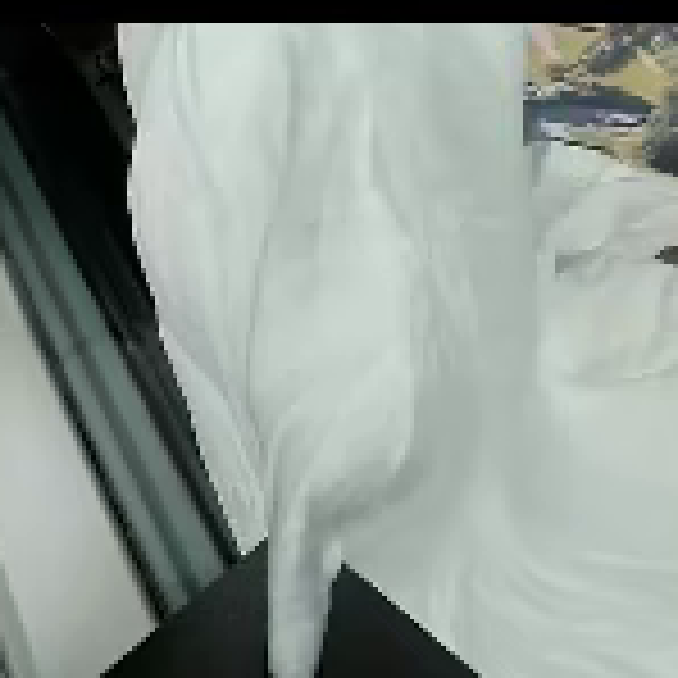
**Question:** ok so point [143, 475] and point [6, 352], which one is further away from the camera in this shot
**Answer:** point [6, 352]

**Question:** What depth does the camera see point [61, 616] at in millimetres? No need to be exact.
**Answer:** 505 millimeters

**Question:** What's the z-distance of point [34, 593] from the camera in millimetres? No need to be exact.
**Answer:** 517 millimeters

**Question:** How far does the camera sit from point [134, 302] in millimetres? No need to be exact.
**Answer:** 632 millimeters

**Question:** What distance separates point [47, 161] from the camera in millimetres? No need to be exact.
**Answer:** 736 millimeters

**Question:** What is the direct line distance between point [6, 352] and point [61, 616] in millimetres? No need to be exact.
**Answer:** 192 millimeters

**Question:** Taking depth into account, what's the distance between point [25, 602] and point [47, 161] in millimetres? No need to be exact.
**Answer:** 342 millimeters

